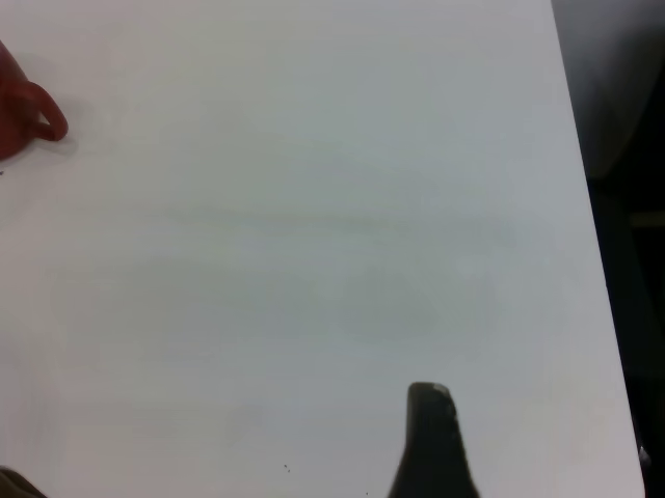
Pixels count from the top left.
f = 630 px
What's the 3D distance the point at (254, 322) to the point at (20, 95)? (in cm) About 25 cm.
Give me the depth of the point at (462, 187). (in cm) About 57 cm.
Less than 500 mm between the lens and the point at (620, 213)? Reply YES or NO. NO.
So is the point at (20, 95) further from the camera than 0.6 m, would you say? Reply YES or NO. NO.
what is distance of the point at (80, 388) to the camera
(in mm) About 459 mm.
